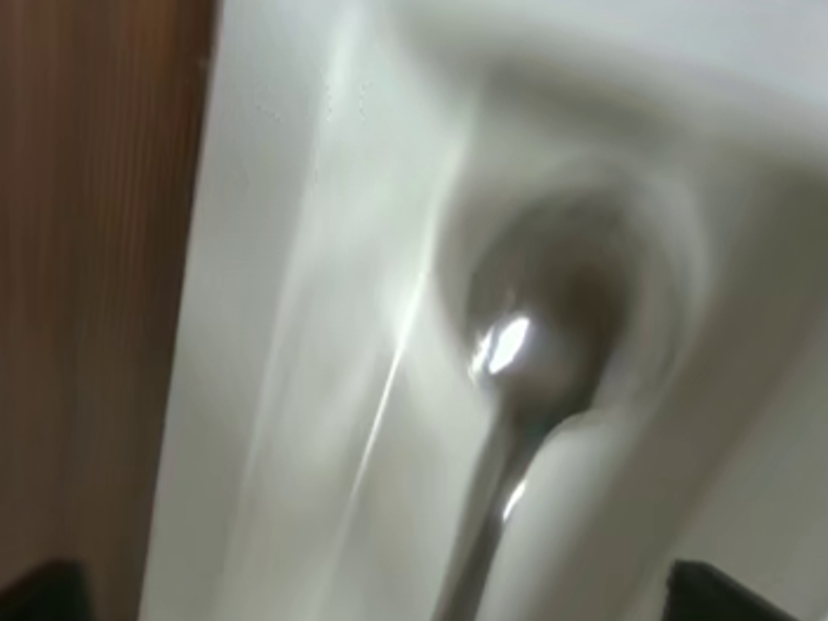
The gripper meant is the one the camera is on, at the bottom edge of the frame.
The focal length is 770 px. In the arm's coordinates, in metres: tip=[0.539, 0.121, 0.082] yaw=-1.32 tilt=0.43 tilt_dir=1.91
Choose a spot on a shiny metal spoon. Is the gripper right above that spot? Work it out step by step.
Shiny metal spoon: at (553, 292)
Going straight down, the gripper lands at: (533, 323)
Error right in the image ≈ 0.004 m
Error up in the image ≈ 0.007 m
Image right, in the arm's axes = (cos(yaw), sin(yaw)) = (cos(-1.32), sin(-1.32)) = (0.248, -0.969)
Image up, in the arm's axes = (-sin(yaw), cos(yaw)) = (0.969, 0.248)
Move = error right × image right + error up × image up = 0.004 × (0.248, -0.969) + 0.007 × (0.969, 0.248) = (0.008, -0.002) m
Target = tip + move = (0.539, 0.121) + (0.008, -0.002) = (0.547, 0.119) m
Length of the move = √(0.008² + (-0.002)²) = 0.008 m
Lined up (within 0.02 m)? 0.008 < 0.02, so yes
